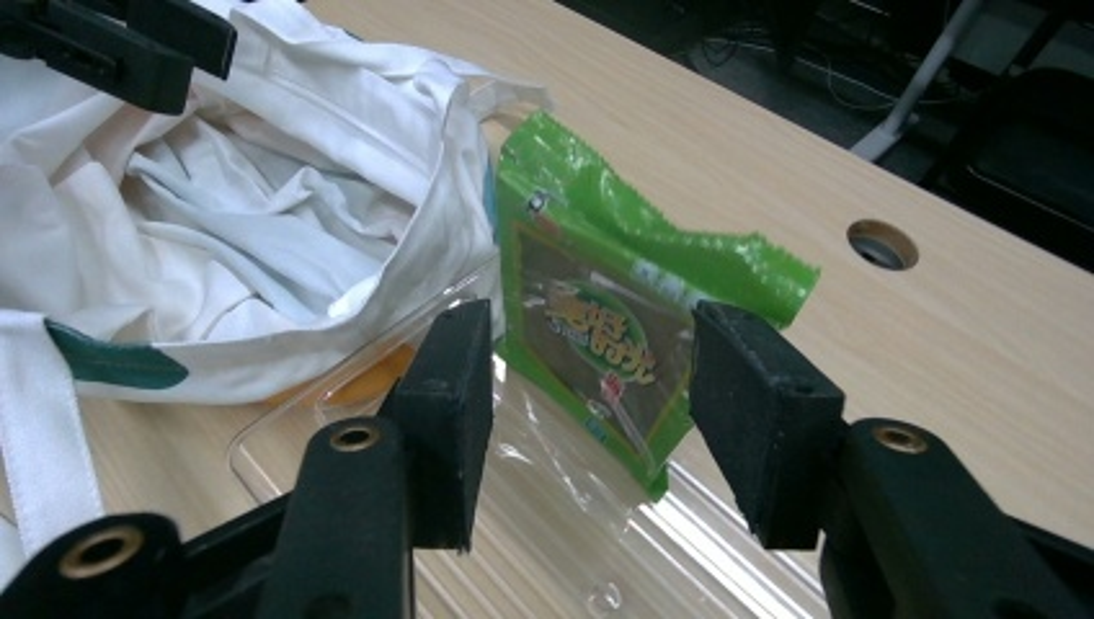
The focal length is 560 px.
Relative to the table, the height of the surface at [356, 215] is 1 in.
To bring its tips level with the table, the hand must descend 7 in.
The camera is 11 in above the table.
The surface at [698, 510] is 0 in above the table.
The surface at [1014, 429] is 0 in above the table.
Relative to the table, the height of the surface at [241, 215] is 1 in.
